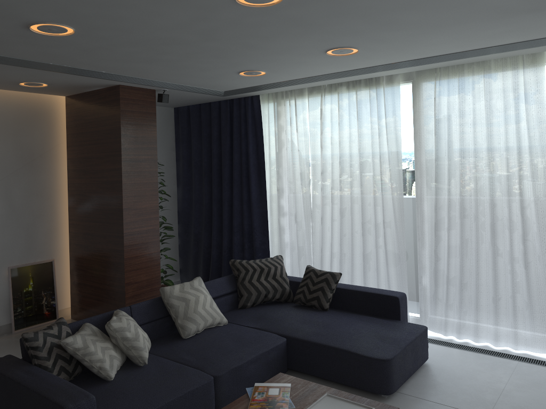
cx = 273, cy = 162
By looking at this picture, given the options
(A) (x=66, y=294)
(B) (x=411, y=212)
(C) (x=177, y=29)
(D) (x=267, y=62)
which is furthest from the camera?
(A) (x=66, y=294)

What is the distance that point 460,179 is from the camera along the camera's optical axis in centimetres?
433

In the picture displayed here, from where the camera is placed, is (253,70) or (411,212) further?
(411,212)

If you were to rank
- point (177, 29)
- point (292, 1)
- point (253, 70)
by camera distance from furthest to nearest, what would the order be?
point (253, 70) > point (177, 29) > point (292, 1)

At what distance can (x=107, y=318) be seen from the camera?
11.5 ft

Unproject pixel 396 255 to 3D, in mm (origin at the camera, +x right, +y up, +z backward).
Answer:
(1264, -951, -4821)

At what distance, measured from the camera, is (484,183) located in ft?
14.0

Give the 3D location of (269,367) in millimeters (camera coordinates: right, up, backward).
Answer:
(-30, -1549, -3550)

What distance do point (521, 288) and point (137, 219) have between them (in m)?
3.69

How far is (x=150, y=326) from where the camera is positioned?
12.4 ft

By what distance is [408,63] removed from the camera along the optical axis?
4.16 metres

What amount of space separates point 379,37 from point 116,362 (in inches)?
112

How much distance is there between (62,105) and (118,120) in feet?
3.83

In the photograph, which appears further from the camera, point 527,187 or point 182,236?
point 182,236

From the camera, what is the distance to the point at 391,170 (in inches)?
189

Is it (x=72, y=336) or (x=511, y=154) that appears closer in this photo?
(x=72, y=336)

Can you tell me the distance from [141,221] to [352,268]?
2.30 meters

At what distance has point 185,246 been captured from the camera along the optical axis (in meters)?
6.60

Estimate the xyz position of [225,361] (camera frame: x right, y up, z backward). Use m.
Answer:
(-0.33, -1.40, -3.32)

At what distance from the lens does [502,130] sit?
417cm

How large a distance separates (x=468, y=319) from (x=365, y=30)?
290 centimetres

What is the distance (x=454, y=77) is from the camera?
4.42 m

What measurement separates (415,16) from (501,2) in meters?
0.47
